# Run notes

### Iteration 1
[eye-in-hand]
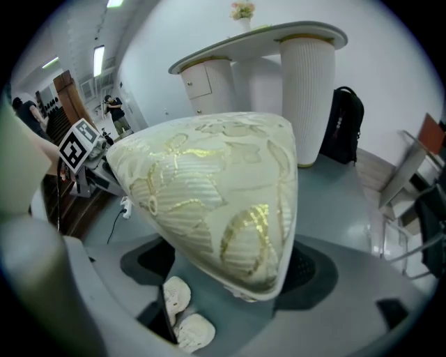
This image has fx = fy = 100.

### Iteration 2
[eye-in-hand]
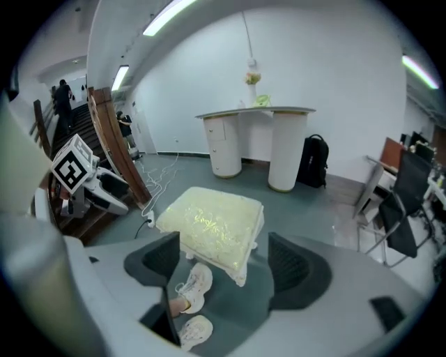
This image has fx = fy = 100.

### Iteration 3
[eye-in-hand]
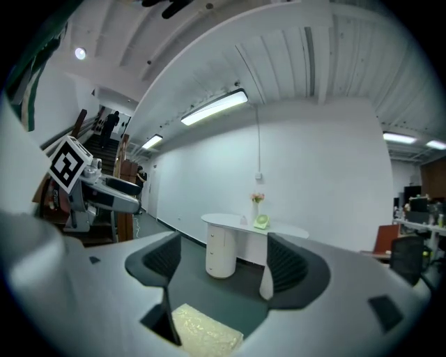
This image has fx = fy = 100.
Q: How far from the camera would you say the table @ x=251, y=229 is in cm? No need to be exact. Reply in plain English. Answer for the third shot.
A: 92 centimetres from the camera.
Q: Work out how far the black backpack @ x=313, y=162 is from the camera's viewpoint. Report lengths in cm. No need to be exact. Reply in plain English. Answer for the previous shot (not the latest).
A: Estimated at 87 centimetres.
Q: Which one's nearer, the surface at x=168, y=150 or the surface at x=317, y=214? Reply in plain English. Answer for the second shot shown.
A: the surface at x=317, y=214
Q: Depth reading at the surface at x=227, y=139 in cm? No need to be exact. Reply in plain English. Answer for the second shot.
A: Looks like 104 centimetres.
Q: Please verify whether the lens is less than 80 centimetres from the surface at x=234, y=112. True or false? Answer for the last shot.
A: False.
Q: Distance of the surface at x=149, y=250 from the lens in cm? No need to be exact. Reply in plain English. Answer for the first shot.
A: The depth is 8 centimetres.
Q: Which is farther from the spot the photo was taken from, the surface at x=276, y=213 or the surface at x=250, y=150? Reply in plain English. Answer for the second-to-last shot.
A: The surface at x=250, y=150 sits farther back.
